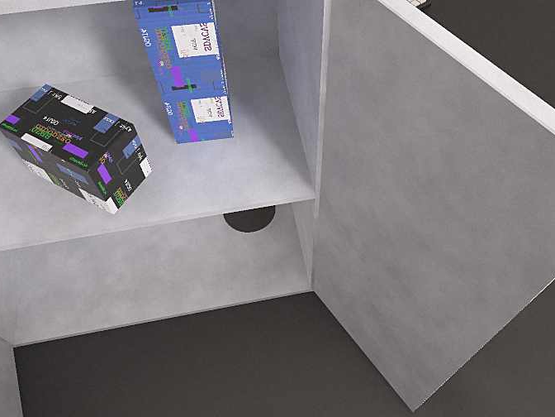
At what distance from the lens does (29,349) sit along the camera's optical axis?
0.749 meters

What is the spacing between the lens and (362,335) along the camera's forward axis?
68.4cm

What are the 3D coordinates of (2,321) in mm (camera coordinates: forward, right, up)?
(723, -388, -159)

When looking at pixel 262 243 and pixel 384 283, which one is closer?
pixel 384 283

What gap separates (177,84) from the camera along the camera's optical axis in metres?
0.512

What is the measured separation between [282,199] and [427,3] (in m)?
0.819

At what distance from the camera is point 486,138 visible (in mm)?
281

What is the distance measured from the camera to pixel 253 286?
0.777 meters

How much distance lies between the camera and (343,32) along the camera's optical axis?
348mm

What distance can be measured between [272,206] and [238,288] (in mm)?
156

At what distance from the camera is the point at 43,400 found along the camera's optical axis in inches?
27.93

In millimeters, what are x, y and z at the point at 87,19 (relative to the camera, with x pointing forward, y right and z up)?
(580, -216, 216)

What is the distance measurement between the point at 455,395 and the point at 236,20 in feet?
1.912

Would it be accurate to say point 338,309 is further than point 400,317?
Yes

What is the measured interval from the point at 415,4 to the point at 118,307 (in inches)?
35.59

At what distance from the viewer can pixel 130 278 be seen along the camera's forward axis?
2.603ft
